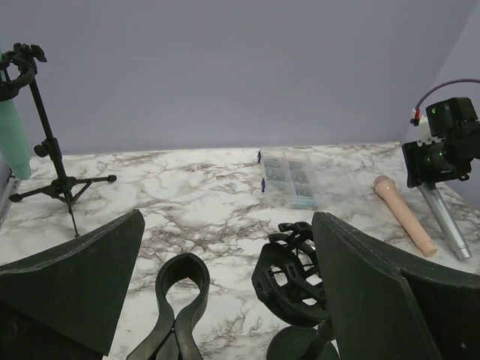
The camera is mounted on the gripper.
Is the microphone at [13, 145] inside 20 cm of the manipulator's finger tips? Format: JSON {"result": false}
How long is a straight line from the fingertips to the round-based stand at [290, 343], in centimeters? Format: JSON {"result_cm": 36.3}
